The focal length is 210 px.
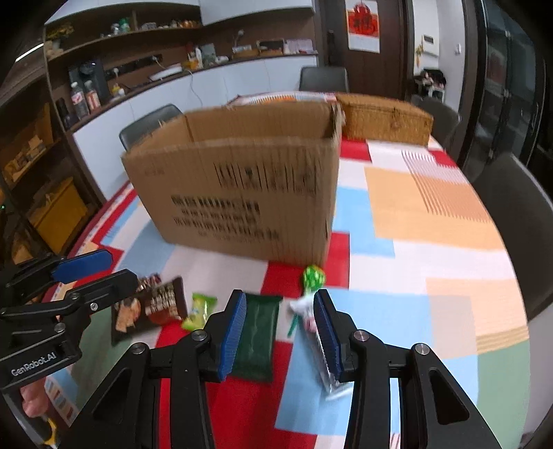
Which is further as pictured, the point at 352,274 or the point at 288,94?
the point at 288,94

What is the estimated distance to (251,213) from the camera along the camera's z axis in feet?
0.629

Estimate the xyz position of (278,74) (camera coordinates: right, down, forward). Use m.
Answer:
(-0.013, -1.461, 1.493)

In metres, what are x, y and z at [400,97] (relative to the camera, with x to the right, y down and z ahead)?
(1.325, -1.541, 1.679)

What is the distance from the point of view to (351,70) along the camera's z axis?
1635 millimetres

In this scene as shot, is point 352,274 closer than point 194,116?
Yes

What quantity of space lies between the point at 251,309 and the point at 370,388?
0.165 meters

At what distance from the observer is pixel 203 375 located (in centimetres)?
6.4

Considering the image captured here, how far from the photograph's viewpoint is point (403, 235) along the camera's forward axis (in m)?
0.260

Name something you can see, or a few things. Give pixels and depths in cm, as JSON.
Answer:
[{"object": "box", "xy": [238, 193], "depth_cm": 17.6}]

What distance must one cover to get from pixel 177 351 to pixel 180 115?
32.2 centimetres

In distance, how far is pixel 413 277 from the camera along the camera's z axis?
0.217 meters

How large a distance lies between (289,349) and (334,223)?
0.576 feet

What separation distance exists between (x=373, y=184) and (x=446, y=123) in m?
0.493

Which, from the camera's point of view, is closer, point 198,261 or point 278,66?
point 198,261

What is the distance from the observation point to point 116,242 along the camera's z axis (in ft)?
1.009

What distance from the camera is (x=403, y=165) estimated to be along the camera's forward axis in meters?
0.379

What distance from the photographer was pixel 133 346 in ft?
0.209
